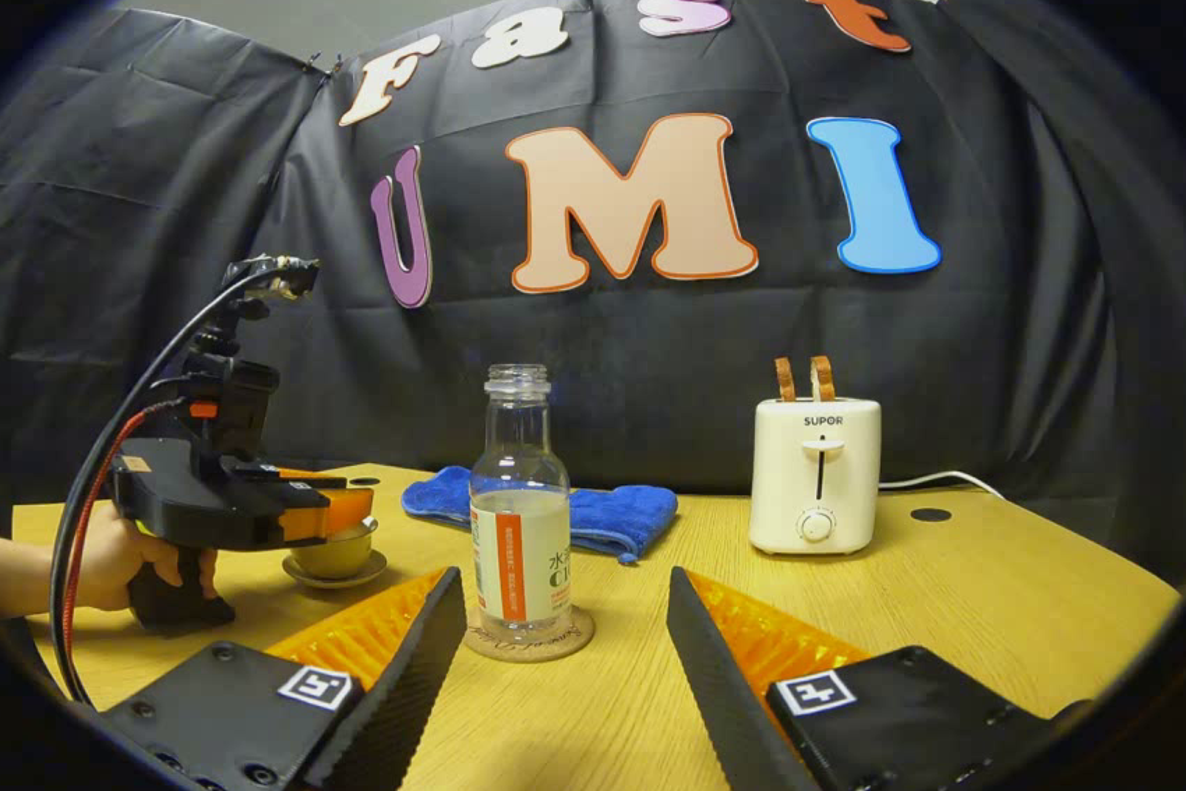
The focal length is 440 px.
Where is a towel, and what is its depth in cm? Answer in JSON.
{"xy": [603, 515], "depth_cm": 44.5}
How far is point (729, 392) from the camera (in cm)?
59.9
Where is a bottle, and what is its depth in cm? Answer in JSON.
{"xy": [519, 498], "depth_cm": 24.0}
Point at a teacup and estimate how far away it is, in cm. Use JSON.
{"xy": [338, 554], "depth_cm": 28.5}
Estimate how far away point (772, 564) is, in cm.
37.1
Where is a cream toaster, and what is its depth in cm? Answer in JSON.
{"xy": [815, 473], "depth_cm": 37.2}
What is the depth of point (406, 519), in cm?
51.5
